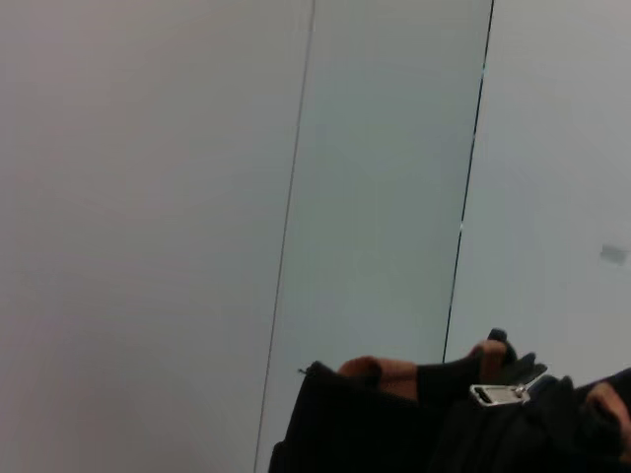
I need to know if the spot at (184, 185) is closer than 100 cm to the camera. yes
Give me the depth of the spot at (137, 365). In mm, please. 459 mm
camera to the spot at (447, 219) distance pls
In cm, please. 83.3 cm
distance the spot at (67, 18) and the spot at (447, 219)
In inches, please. 22.7 in
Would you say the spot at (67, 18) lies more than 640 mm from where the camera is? no
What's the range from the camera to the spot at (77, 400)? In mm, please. 424 mm
